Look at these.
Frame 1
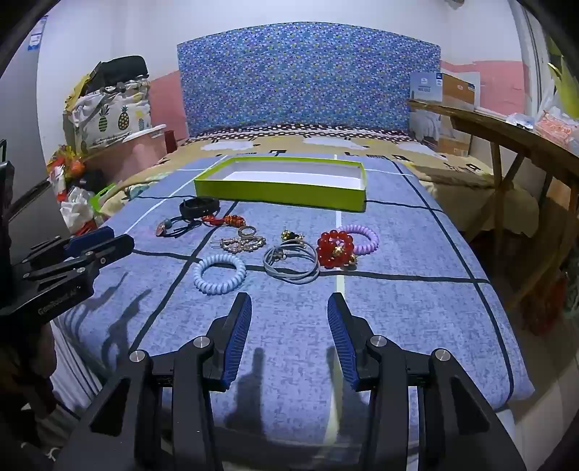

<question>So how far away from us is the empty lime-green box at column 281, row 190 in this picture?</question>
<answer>Roughly 0.316 m from the viewpoint.</answer>
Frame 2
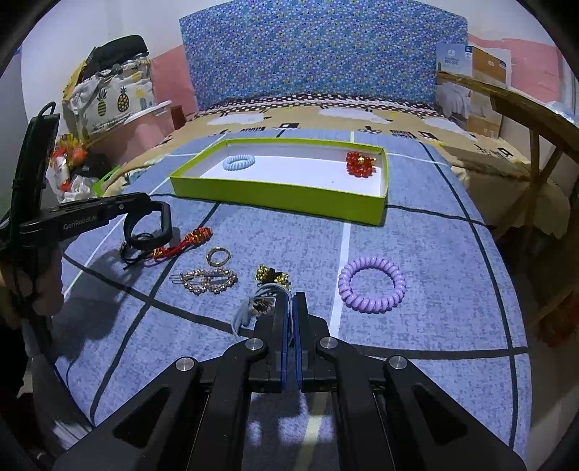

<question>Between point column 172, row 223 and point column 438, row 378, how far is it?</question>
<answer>~0.304 m</answer>
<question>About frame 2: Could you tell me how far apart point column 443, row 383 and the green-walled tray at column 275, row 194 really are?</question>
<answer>0.225 m or so.</answer>
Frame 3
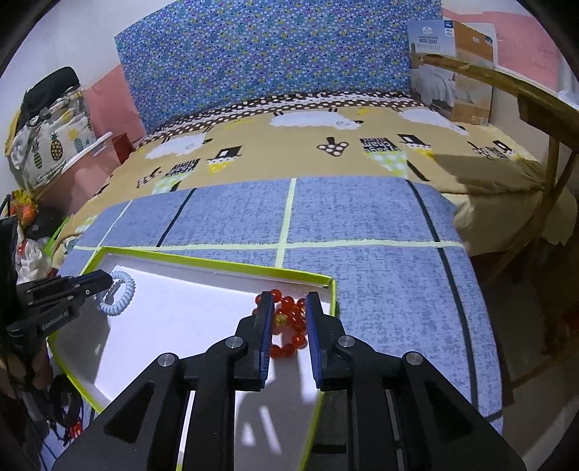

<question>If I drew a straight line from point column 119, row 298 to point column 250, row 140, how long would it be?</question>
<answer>0.594 m or so.</answer>
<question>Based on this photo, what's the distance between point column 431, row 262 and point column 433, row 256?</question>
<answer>~0.008 m</answer>
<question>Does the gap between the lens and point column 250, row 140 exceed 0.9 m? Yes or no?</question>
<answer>no</answer>
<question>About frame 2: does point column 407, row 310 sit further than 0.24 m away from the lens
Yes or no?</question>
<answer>no</answer>
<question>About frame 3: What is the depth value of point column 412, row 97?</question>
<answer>Around 0.922 m.</answer>
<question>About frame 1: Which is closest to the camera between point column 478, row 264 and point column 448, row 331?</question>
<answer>Point column 448, row 331.</answer>
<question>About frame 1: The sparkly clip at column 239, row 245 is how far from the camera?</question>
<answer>The sparkly clip at column 239, row 245 sits about 0.248 m away.</answer>
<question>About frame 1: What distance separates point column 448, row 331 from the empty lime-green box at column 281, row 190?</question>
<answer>I'd say 0.273 m.</answer>
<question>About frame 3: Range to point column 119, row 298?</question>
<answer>Its depth is about 0.188 m.</answer>
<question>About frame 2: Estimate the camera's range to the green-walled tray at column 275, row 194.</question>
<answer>Roughly 0.229 m from the viewpoint.</answer>
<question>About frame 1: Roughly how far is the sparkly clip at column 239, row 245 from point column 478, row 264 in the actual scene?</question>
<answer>Around 0.295 m, point to point.</answer>
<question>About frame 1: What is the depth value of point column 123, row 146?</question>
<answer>It's 0.870 m away.</answer>
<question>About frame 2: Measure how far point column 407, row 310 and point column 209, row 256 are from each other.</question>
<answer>I'd say 0.176 m.</answer>
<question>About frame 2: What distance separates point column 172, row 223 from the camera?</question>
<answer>I'd estimate 0.248 m.</answer>
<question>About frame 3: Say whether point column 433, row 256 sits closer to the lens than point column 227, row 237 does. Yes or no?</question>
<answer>yes</answer>
